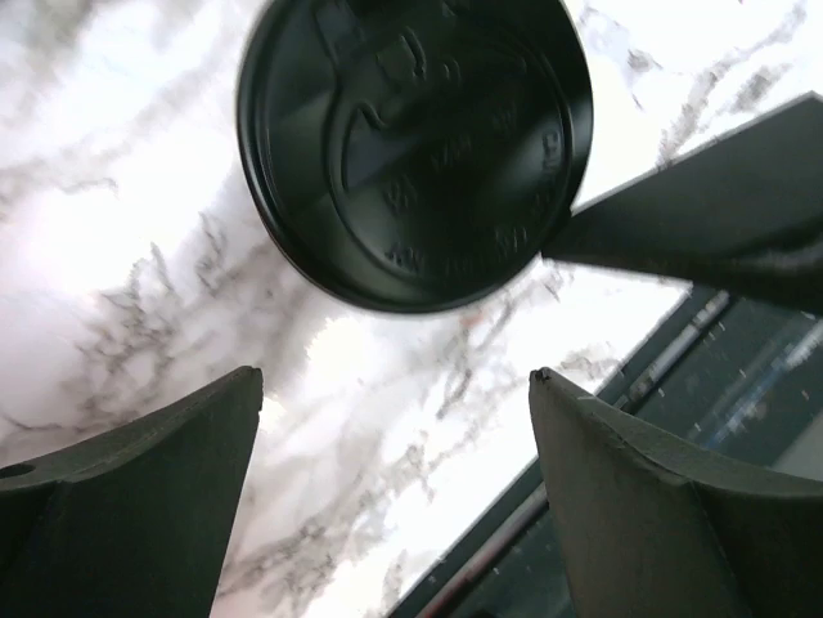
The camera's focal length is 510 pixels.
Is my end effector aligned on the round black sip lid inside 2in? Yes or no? no
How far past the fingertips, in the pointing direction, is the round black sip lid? ~0.9in
